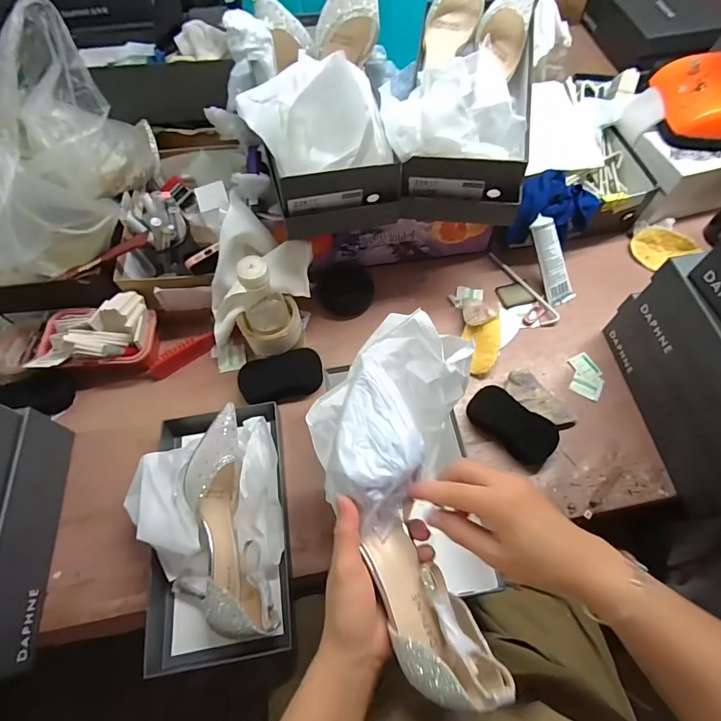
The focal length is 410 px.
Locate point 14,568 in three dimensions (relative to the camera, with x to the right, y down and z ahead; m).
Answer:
(-0.402, 0.243, 0.480)

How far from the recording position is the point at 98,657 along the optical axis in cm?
97.4

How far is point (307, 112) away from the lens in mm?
441

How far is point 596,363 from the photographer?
2.079ft

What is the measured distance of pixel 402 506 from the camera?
0.375m

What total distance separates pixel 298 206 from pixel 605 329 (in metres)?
0.510

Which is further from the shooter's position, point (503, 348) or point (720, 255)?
point (503, 348)

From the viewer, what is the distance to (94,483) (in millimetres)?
595

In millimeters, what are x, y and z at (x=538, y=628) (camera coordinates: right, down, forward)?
(206, 310, 457)

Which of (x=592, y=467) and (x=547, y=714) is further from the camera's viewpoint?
(x=592, y=467)

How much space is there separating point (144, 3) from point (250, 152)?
1.327 ft

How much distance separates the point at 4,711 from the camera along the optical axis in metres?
0.889

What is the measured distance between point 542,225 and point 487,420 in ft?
1.055

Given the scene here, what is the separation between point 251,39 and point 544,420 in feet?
2.069

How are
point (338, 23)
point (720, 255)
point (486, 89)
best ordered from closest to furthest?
point (720, 255), point (486, 89), point (338, 23)

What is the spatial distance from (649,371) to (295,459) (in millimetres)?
511

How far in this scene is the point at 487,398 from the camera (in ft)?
1.929

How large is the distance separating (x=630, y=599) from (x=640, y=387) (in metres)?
0.398

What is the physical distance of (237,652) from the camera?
1.587 feet

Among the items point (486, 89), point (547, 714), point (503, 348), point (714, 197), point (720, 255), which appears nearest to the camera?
point (547, 714)

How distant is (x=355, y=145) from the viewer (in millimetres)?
467

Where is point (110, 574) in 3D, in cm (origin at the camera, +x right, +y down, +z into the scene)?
(-33.2, 28.6, 54.6)

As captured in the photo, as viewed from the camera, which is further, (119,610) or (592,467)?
(592,467)
